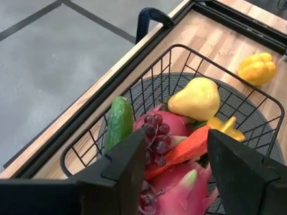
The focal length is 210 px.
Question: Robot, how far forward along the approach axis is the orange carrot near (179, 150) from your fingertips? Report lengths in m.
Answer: 0.167 m

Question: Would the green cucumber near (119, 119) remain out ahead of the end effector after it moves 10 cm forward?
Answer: Yes

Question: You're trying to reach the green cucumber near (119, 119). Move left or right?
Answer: Left

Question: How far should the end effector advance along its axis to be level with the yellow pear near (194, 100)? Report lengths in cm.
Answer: 24.8 cm

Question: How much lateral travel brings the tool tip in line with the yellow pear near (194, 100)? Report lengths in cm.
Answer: Right by 4.5 cm

